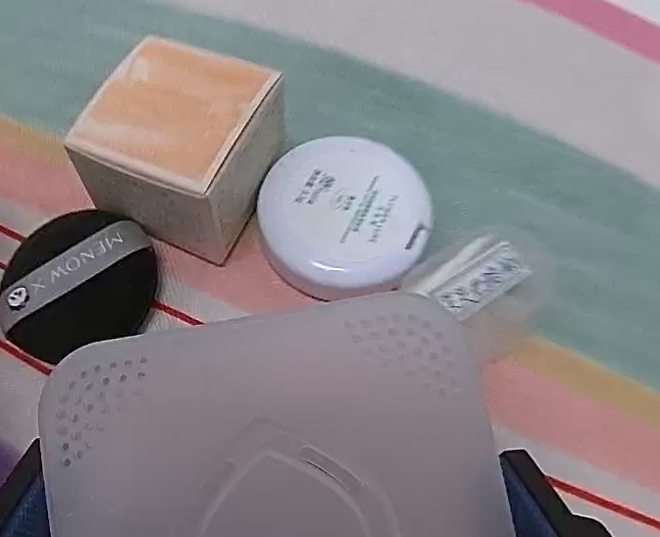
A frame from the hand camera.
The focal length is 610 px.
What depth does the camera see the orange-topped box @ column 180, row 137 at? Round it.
17 centimeters from the camera.
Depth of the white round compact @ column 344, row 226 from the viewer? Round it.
The camera is 19 centimeters from the white round compact @ column 344, row 226.
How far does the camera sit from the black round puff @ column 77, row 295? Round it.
Maybe 18 centimeters.
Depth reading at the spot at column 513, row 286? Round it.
About 19 centimeters from the camera.
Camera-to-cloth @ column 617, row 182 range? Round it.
About 23 centimeters from the camera.
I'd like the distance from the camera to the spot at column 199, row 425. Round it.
Close to 10 centimeters.
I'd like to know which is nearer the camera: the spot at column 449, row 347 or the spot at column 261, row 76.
Going with the spot at column 449, row 347.
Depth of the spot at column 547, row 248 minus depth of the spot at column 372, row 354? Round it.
10 centimeters farther.
